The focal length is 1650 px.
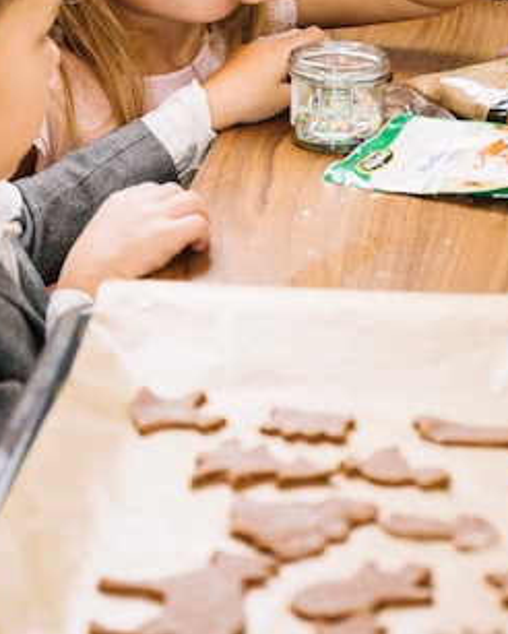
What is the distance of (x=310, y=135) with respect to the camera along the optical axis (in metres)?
1.62

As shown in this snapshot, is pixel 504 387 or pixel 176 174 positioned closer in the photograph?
pixel 504 387

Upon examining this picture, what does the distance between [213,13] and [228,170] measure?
15.2 inches

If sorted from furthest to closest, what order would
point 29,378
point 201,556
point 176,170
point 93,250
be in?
point 176,170
point 93,250
point 29,378
point 201,556

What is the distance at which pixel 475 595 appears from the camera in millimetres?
863

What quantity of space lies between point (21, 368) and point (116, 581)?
0.34 m

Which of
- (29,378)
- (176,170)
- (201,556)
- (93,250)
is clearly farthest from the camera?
(176,170)

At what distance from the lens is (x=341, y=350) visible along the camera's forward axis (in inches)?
44.8

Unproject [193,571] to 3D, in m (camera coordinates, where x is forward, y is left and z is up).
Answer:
(0.88, 0.03, -0.14)

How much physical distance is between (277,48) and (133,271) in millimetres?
519

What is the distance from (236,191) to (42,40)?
302mm

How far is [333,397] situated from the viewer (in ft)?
3.53

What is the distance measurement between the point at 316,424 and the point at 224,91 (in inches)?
28.2

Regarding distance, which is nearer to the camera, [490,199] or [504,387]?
[504,387]

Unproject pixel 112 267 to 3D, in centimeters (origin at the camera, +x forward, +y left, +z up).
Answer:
(133, 11, 4)

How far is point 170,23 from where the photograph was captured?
6.58ft

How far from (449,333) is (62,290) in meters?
0.35

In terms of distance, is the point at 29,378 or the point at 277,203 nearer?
the point at 29,378

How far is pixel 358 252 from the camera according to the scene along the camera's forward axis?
1359 mm

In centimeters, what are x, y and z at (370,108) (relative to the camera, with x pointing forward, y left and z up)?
(163, -11, 20)

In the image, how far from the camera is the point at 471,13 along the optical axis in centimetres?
210

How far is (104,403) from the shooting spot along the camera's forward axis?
1053mm

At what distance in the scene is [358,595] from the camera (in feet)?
2.78
